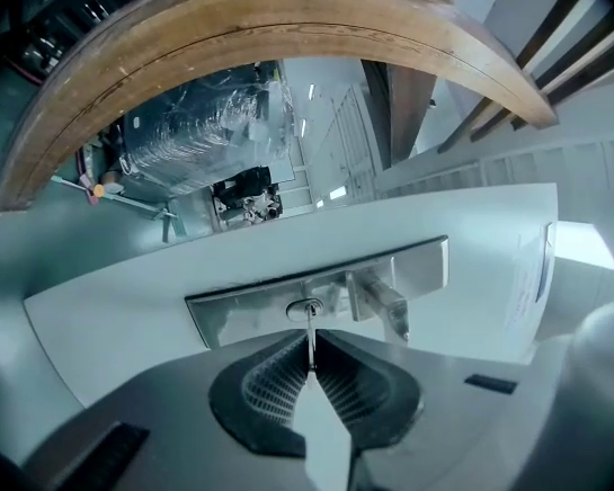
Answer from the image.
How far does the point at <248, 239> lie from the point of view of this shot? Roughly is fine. About 167 mm.
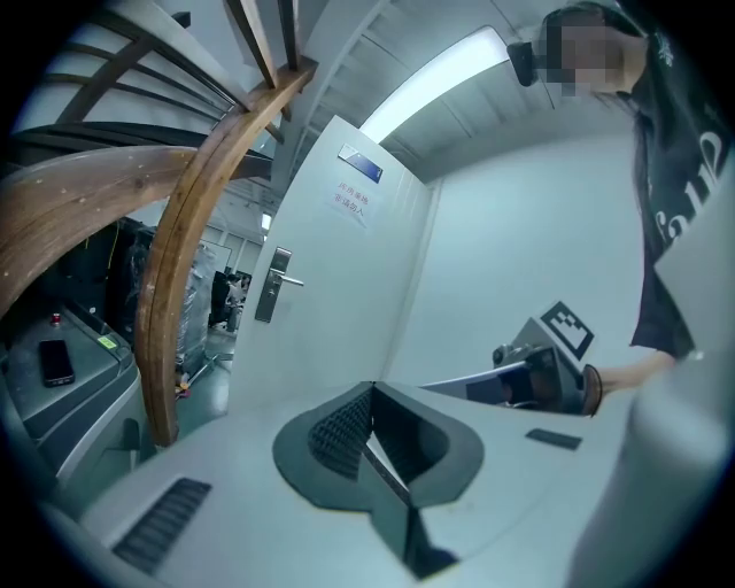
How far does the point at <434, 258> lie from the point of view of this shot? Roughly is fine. About 1082 mm.
